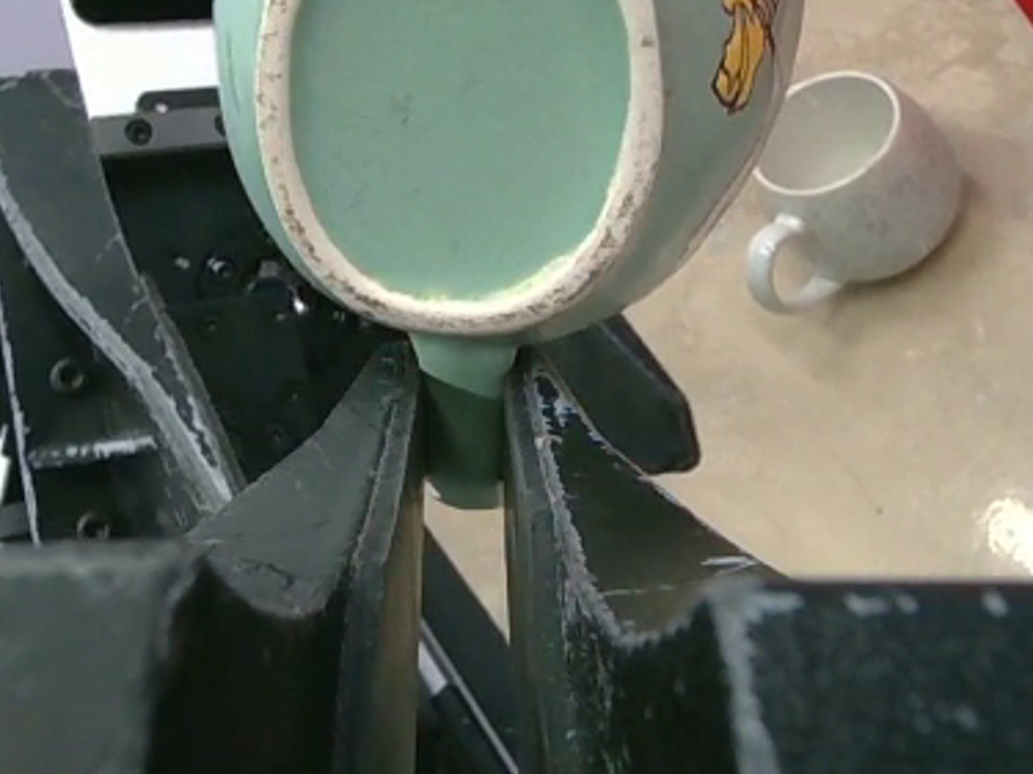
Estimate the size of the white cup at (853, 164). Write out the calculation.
Physical size ~ 10.5 cm
Opposite edges: (853, 72), (853, 282)
Size in the image = 282 - 72 = 210 px
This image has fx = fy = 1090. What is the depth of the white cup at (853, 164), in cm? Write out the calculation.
Depth = focal length * physical size / size in the image = 1090 * 10.5 / 210 = 54.5 cm
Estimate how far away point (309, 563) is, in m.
0.075
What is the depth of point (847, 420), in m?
0.537
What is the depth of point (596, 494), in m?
0.092
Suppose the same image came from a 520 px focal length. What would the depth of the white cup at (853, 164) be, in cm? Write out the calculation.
Depth = focal length * physical size / size in the image = 520 * 10.5 / 210 = 26.0 cm
